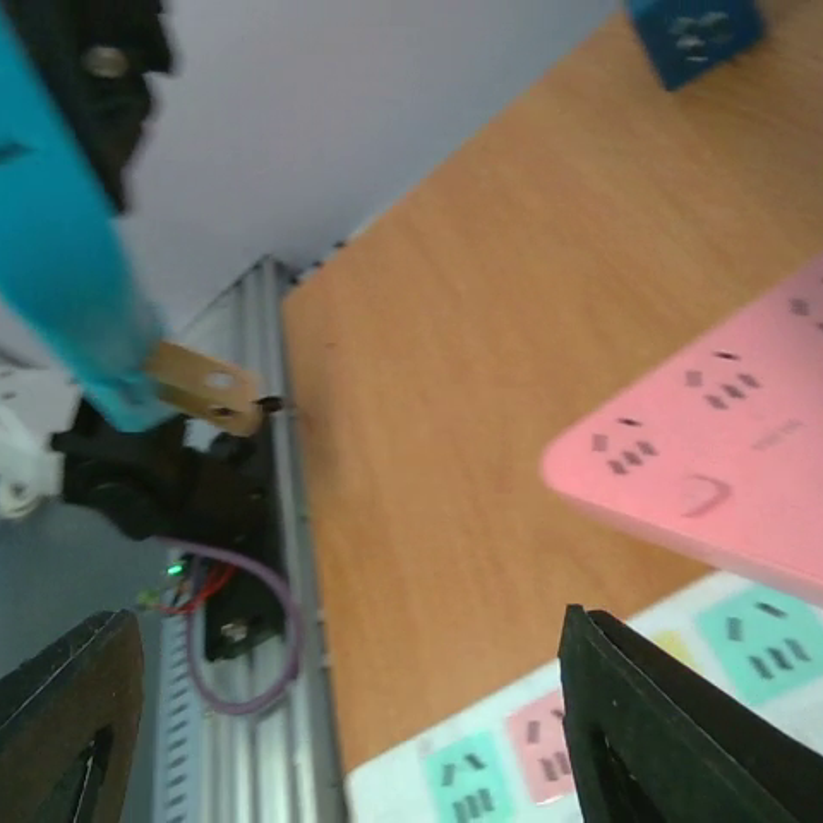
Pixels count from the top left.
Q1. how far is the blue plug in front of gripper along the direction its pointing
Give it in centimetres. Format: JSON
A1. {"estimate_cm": 37.6}

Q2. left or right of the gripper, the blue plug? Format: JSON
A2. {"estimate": "right"}

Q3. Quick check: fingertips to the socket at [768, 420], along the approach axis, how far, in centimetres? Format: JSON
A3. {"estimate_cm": 13.1}

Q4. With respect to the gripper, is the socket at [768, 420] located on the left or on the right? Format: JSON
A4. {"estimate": "right"}

